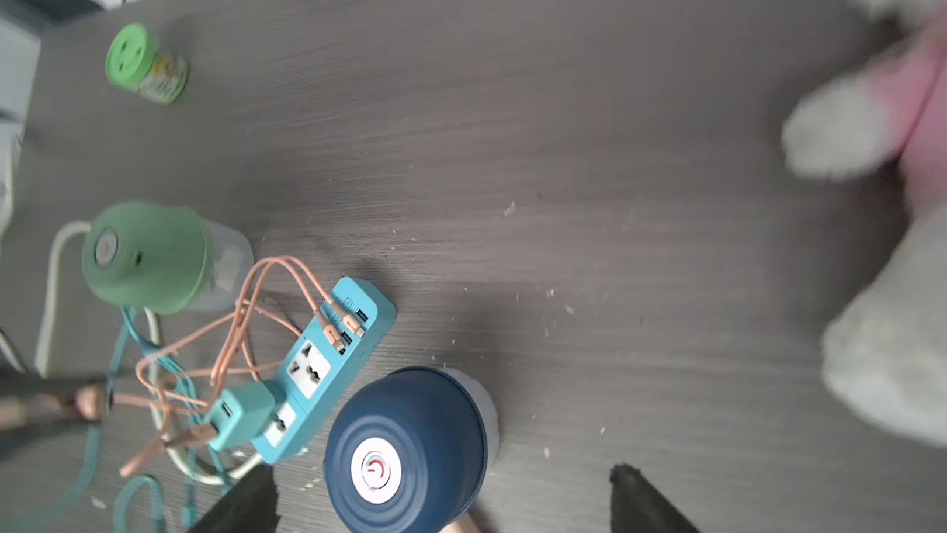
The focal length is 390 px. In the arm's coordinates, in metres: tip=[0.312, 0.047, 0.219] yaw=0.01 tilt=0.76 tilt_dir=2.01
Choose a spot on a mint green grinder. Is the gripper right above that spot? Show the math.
Mint green grinder: at (163, 260)
Going straight down, the gripper lands at: (567, 396)
Offset right in the image ≈ -0.296 m
Offset up in the image ≈ 0.093 m
Image right, in the arm's axes = (cos(yaw), sin(yaw)) = (cos(0.01), sin(0.01)) = (1.000, 0.010)
Image up, in the arm's axes = (-sin(yaw), cos(yaw)) = (-0.010, 1.000)
Move = offset right · image right + offset up · image up = -0.296 · (1.000, 0.010) + 0.093 · (-0.010, 1.000) = (-0.297, 0.090) m
Goal = tip + move = (0.312, 0.047) + (-0.297, 0.090) = (0.015, 0.137) m
Distance to move = √((-0.297)² + 0.090²) = 0.310 m
Lined up (within 0.02 m)? 0.310 ≥ 0.02, so no
